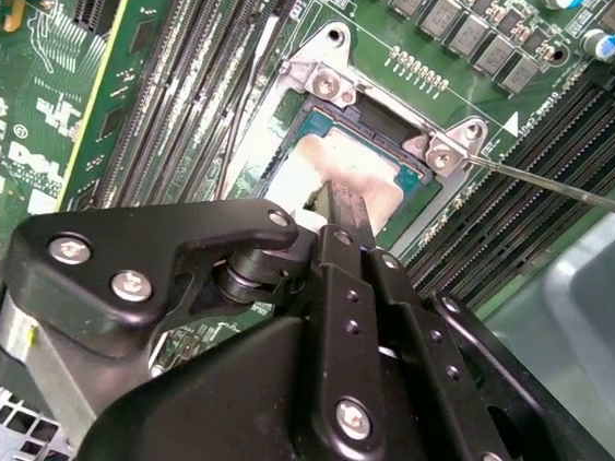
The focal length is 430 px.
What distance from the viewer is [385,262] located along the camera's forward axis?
0.419 ft

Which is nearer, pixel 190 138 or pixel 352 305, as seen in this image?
pixel 352 305

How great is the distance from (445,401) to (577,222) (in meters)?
0.12

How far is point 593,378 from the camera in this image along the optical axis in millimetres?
138

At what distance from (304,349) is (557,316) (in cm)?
12.6

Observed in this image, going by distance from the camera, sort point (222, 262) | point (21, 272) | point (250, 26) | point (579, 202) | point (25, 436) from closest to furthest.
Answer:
point (21, 272) < point (222, 262) < point (250, 26) < point (579, 202) < point (25, 436)

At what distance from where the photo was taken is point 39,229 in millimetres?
73

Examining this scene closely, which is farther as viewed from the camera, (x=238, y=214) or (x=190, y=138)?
(x=190, y=138)

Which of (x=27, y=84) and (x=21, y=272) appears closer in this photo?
(x=21, y=272)

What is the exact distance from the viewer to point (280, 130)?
0.502ft

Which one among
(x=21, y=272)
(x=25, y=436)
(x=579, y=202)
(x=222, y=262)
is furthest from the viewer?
(x=25, y=436)

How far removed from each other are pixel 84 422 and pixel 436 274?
0.14 metres

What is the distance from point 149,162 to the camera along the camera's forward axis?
0.525 ft

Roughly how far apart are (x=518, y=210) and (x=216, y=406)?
0.453 ft

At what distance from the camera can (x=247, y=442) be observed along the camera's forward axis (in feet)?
0.20

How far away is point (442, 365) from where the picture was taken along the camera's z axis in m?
0.09

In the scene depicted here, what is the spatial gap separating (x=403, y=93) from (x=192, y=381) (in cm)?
11.6

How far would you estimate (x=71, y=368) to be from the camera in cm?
6.6

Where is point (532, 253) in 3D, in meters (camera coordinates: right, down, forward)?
(0.089, 0.009, 0.171)

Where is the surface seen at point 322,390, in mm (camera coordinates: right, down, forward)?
(2, 25, 66)

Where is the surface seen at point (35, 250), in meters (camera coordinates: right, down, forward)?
(-0.043, 0.003, 0.068)

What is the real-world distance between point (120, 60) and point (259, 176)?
0.06 meters

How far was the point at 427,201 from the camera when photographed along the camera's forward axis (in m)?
0.16
